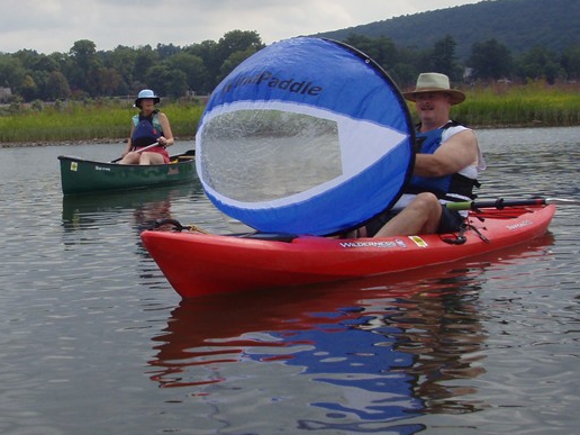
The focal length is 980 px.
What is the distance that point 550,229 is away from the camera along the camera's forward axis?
11036 mm

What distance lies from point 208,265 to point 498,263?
3.07 m

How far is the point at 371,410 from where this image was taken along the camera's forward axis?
4927 mm

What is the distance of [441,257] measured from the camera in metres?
8.99

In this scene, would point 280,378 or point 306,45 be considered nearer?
point 280,378

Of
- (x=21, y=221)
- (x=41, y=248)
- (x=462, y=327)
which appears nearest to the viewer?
(x=462, y=327)

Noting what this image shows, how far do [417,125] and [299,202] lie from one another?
5.88ft

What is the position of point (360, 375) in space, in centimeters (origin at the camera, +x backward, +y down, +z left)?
(-555, 90, -40)

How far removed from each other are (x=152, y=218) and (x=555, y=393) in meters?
9.12

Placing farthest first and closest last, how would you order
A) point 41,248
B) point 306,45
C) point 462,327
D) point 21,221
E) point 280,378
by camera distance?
point 21,221
point 41,248
point 306,45
point 462,327
point 280,378

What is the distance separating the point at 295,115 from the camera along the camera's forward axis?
8149 mm

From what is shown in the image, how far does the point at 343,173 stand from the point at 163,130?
10713 mm

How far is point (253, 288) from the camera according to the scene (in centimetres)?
797

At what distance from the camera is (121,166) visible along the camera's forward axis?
1729 centimetres

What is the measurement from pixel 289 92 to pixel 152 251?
1828 millimetres

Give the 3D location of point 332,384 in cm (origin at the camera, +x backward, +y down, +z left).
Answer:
(-540, 92, -23)

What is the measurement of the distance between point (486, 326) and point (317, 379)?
5.31ft

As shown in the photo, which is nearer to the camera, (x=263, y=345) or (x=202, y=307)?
(x=263, y=345)

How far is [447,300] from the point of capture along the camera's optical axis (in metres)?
7.53

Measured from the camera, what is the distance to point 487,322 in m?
6.76

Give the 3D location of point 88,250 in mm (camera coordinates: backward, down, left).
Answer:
(-10757, 357, 2218)

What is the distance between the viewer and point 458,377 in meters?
5.45

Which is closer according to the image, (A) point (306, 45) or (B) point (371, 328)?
(B) point (371, 328)
